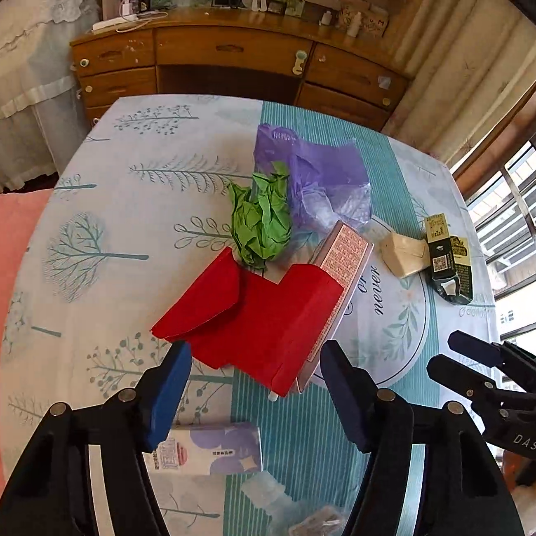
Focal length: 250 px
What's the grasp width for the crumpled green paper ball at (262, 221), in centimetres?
The width of the crumpled green paper ball at (262, 221) is 4.9 cm.

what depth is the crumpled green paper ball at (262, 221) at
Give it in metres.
The estimated depth of the crumpled green paper ball at (262, 221) from the camera is 0.194 m.

